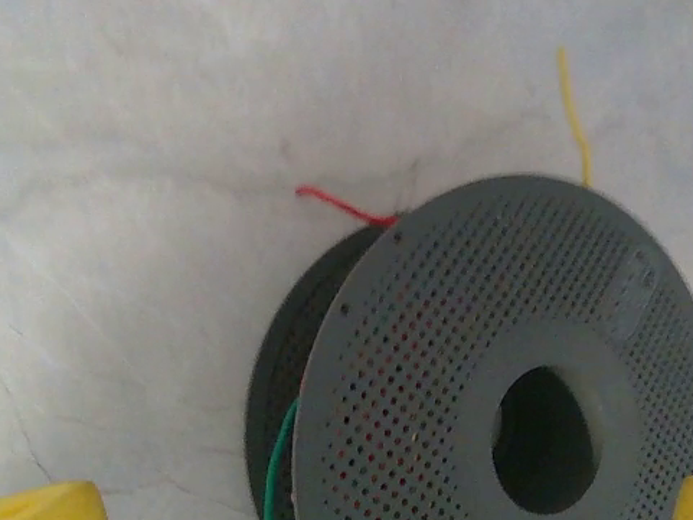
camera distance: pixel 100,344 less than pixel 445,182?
Yep.
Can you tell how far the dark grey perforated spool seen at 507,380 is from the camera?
19.5 cm.
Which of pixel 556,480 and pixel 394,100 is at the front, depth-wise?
Pixel 556,480.
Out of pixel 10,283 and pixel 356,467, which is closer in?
Pixel 356,467.
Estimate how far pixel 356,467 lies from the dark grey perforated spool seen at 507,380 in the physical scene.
6.3 cm.
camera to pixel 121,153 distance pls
22.3 cm.
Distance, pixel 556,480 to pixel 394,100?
18.2 cm.
